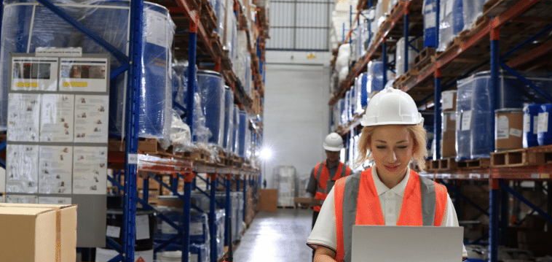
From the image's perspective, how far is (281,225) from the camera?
15.0 m

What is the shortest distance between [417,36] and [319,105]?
1363 cm

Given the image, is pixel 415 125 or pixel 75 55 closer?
pixel 415 125

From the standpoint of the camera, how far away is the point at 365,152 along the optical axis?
107 inches

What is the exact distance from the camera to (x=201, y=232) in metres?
6.93

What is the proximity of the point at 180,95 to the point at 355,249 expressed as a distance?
402 centimetres

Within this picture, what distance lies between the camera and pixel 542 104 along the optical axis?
4.60 m

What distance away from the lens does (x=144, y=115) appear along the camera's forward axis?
150 inches

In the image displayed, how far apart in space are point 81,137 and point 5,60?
29.9 inches

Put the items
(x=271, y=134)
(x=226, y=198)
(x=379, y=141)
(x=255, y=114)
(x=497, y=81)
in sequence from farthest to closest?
(x=271, y=134) > (x=255, y=114) > (x=226, y=198) > (x=497, y=81) > (x=379, y=141)

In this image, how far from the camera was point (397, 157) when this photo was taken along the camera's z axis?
2548mm

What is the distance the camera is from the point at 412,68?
844cm

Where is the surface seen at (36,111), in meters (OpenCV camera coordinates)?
(-1.53, -0.13, 3.54)

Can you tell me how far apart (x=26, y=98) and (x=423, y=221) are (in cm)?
257

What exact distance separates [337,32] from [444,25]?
12.1 meters

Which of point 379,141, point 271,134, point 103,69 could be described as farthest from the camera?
point 271,134

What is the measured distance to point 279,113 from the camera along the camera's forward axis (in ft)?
77.9

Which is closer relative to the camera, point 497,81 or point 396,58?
point 497,81

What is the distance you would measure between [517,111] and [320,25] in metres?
20.3

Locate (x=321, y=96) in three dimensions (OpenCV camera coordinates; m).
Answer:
(1.94, -1.46, 23.76)

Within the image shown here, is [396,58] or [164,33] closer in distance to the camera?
[164,33]

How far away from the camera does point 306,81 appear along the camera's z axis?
23976 millimetres

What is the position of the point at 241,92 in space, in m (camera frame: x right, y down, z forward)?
(-0.69, -0.77, 11.10)
